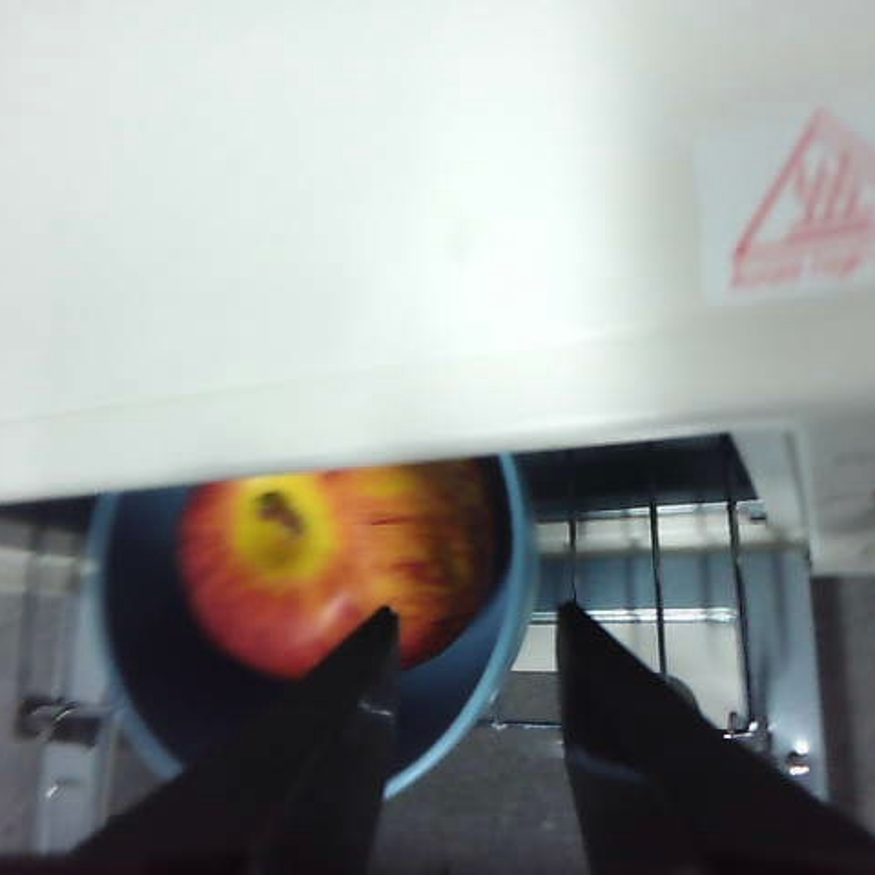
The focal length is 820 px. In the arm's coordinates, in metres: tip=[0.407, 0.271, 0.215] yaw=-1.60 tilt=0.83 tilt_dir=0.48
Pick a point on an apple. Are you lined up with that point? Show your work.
Apple: pixel (334, 549)
Spot straight below the gripper: (701, 679)
Gap right in the image ≈ -0.051 m
Gap up in the image ≈ 0.023 m
Image right, in the arm's axes = (cos(yaw), sin(yaw)) = (cos(-1.60), sin(-1.60)) = (-0.029, -1.000)
Image up, in the arm's axes = (-sin(yaw), cos(yaw)) = (1.000, -0.029)
Move = gap right * image right + gap up * image up = -0.051 * (-0.029, -1.000) + 0.023 * (1.000, -0.029) = (0.024, 0.050) m
Goal = tip + move = (0.407, 0.271) + (0.024, 0.050) = (0.431, 0.321) m
Length of the move = sqrt(0.024^2 + 0.050^2) = 0.055 m
Lined up (within 0.02 m)? 0.055 >= 0.02, so no
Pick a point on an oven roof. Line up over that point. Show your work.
Oven roof: pixel (334, 219)
Spot straight below the gripper: (701, 679)
Gap right in the image ≈ -0.007 m
Gap up in the image ≈ 0.054 m
Image right, in the arm's axes = (cos(yaw), sin(yaw)) = (cos(-1.60), sin(-1.60)) = (-0.029, -1.000)
Image up, in the arm's axes = (-sin(yaw), cos(yaw)) = (1.000, -0.029)
Move = gap right * image right + gap up * image up = -0.007 * (-0.029, -1.000) + 0.054 * (1.000, -0.029) = (0.054, 0.005) m
Goal = tip + move = (0.407, 0.271) + (0.054, 0.005) = (0.461, 0.276) m
Length of the move = sqrt(0.054^2 + 0.005^2) = 0.054 m
Lined up before moving (within 0.02 m)? 0.054 >= 0.02, so no
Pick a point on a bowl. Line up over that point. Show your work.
Bowl: pixel (152, 677)
Spot straight below the gripper: (701, 679)
Gap right in the image ≈ -0.108 m
Gap up in the image ≈ -0.003 m
Image right, in the arm's axes = (cos(yaw), sin(yaw)) = (cos(-1.60), sin(-1.60)) = (-0.029, -1.000)
Image up, in the arm's axes = (-sin(yaw), cos(yaw)) = (1.000, -0.029)
Move = gap right * image right + gap up * image up = -0.108 * (-0.029, -1.000) + (-0.003) * (1.000, -0.029) = (0.000, 0.108) m
Goal = tip + move = (0.407, 0.271) + (0.000, 0.108) = (0.407, 0.379) m
Length of the move = sqrt(0.000^2 + 0.108^2) = 0.108 m
Lined up before moving (within 0.02 m)? 0.108 >= 0.02, so no
